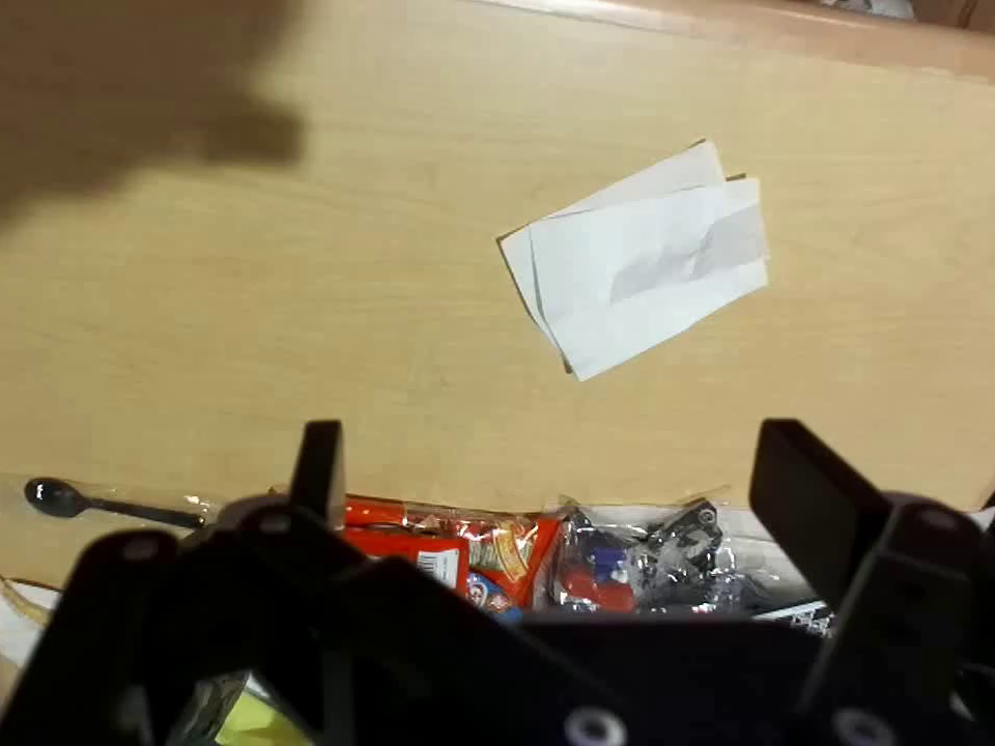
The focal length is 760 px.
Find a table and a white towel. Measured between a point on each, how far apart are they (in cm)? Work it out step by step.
Table: at (387, 260), depth ≈ 51.1 cm
White towel: at (646, 274), depth ≈ 53.1 cm
Offset in the image plane ≈ 18.0 cm
Depth offset = 53.1 - 51.1 = 2.0 cm
Straight-line distance = √(offset in the image plane² + depth offset²) = √(18.0² + 2.0²) = 18.1 cm
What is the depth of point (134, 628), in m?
0.09
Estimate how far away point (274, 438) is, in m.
0.59
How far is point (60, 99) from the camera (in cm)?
43.9
